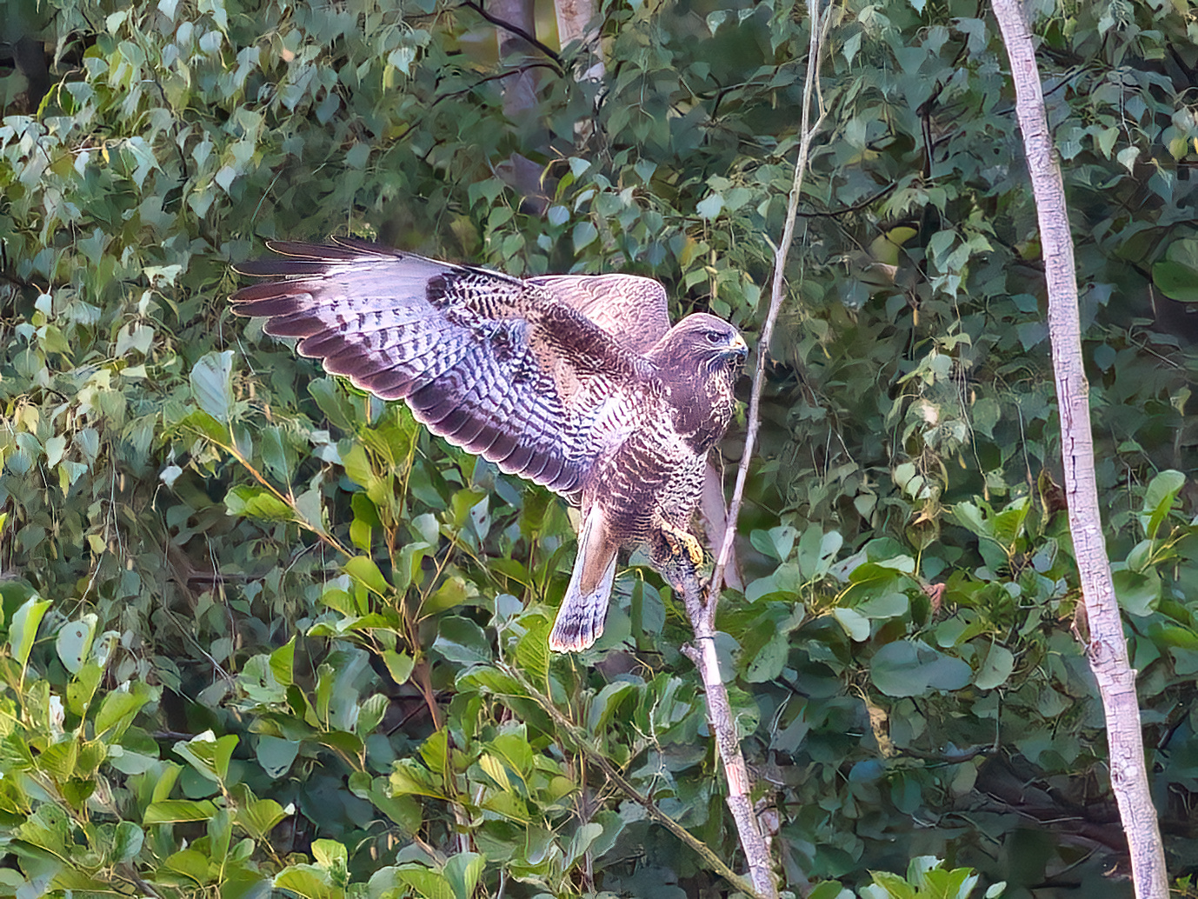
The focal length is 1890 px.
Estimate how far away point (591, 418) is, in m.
1.97
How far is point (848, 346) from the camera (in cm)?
271.0
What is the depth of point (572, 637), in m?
1.92
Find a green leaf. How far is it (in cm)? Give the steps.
Pixel: (915, 670)
Opposite edges: (870, 665), (970, 674)
Apparent size = √((970 − 870)² + (674 − 665)²) = 100 px
Actual size ≈ 11.0 cm
Depth = focal length × actual size / apparent size = 1890 × 11.0 / 100 = 207.9 cm
